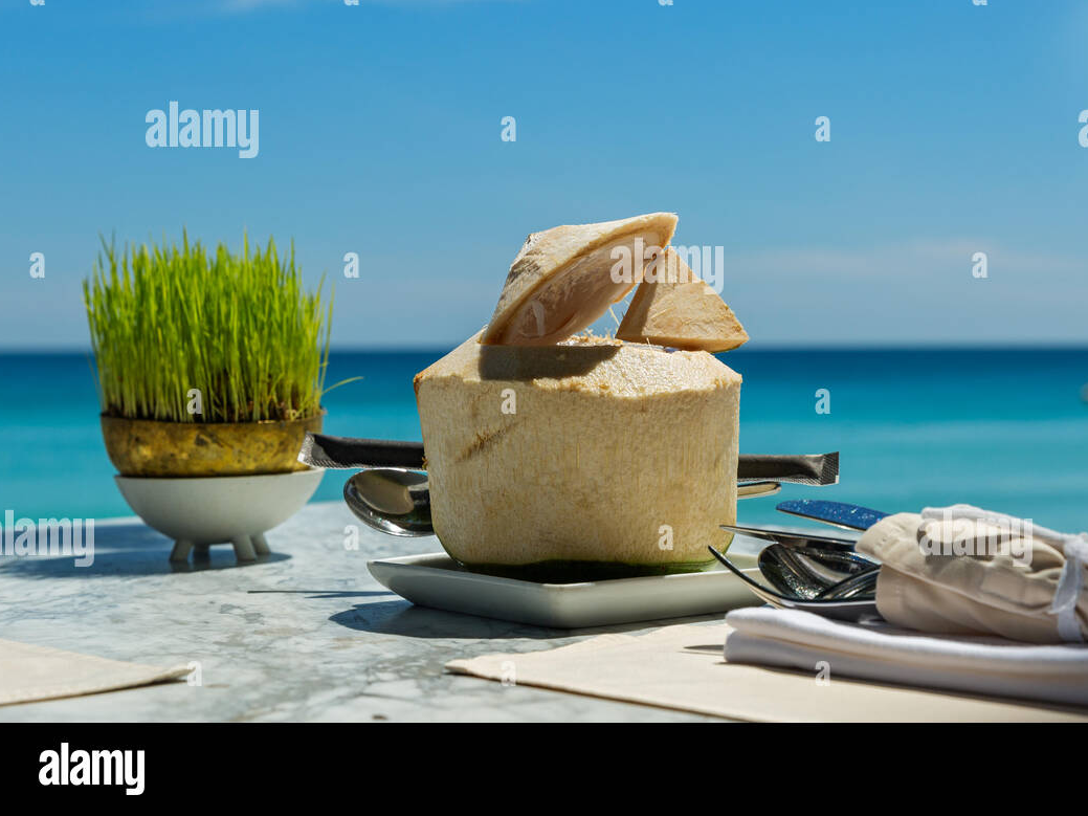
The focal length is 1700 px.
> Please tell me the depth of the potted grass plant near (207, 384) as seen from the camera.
834 millimeters
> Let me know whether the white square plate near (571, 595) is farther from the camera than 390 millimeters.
yes
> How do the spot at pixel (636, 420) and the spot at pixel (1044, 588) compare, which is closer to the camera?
the spot at pixel (1044, 588)
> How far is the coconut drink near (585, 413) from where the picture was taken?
630 millimeters
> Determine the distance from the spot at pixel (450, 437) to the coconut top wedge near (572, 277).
78 millimeters
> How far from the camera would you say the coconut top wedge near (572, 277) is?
662 millimeters
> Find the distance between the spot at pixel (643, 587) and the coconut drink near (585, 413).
69 millimeters
